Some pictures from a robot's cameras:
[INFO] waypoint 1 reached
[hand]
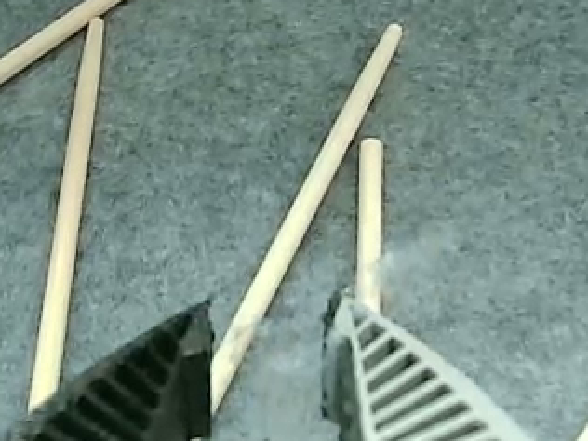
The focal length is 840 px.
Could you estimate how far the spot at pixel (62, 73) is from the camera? It's 8 in away.
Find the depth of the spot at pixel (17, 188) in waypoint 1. Maybe 8 in.
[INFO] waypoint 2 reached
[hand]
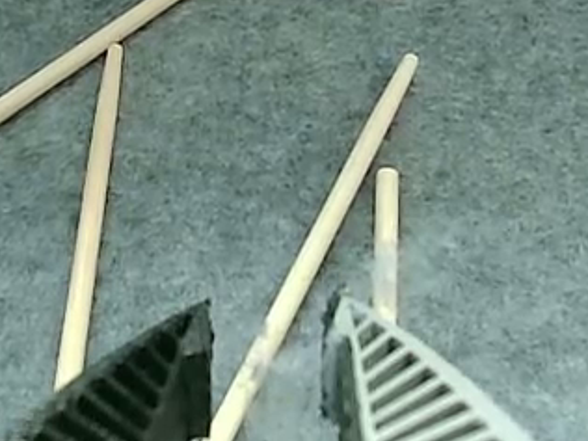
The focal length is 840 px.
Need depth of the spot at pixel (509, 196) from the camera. Maybe 9 in.
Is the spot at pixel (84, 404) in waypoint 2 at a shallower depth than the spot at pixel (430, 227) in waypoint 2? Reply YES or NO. YES
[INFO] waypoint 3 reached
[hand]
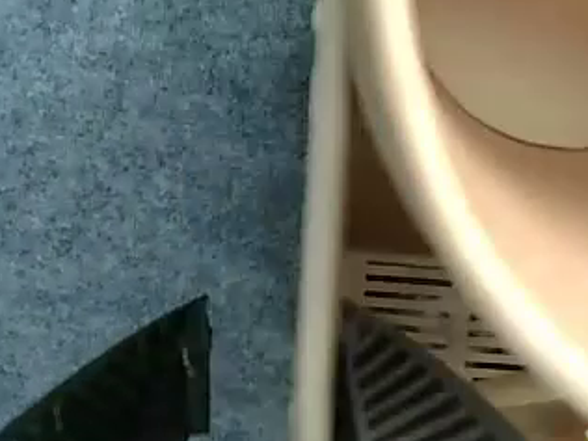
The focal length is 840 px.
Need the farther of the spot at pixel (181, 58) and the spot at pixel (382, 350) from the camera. The spot at pixel (181, 58) sits farther back.
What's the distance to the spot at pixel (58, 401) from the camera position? That's 4 in.
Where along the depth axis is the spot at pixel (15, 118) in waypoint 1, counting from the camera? Close to 8 in.
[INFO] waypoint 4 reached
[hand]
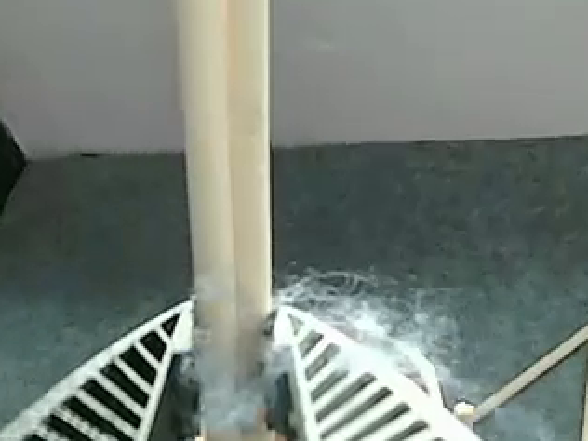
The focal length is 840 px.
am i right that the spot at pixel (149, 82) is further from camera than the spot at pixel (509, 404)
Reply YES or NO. YES
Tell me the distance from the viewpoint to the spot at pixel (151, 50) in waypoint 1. The spot at pixel (151, 50) in waypoint 1 sits about 9 in away.
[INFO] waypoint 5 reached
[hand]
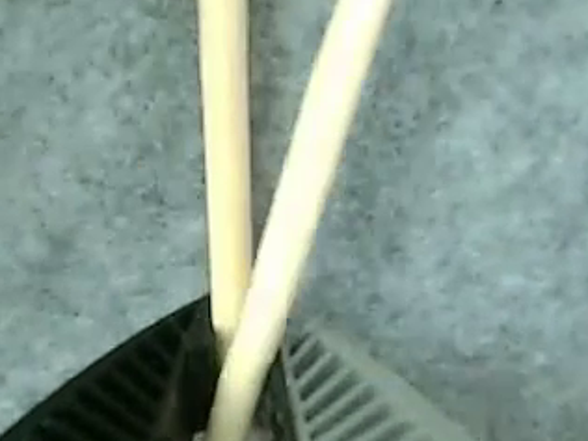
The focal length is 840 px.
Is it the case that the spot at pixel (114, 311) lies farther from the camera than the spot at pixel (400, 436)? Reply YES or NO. YES
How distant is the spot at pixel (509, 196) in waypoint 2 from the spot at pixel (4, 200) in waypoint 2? Around 5 in, point to point.
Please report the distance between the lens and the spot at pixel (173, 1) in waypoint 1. I'd say 9 in.
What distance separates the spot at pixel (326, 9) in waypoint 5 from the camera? It's roughly 4 in from the lens.
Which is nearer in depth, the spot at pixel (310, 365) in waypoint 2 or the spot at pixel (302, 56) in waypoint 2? Closer: the spot at pixel (310, 365) in waypoint 2
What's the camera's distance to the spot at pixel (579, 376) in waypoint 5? 5 in.
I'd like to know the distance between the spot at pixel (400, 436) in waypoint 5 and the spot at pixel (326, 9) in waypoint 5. Around 2 in, point to point.
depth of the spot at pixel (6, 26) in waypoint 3 About 9 in.
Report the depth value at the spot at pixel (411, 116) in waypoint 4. About 22 in.
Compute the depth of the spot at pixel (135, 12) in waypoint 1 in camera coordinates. Somewhere near 9 in.
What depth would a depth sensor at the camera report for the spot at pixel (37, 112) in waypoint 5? Its depth is about 5 in.
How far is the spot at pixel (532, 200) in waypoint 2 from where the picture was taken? 9 in.
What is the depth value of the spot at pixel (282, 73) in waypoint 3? About 9 in from the camera.
